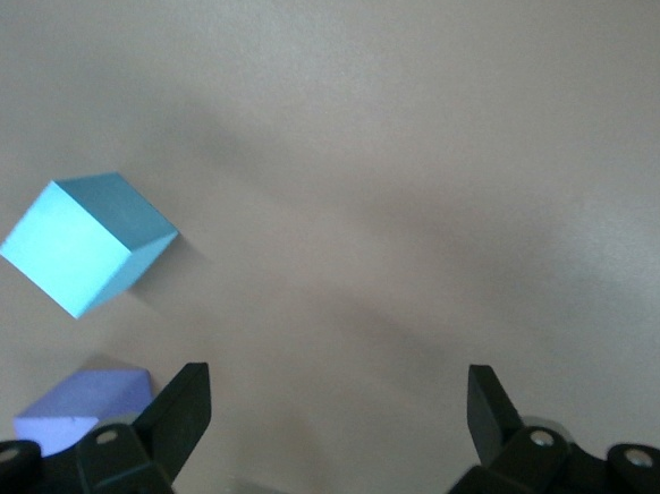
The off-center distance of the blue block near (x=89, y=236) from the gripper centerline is 15.1 cm to the left.
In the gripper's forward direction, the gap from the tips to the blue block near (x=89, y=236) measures 9.3 cm.
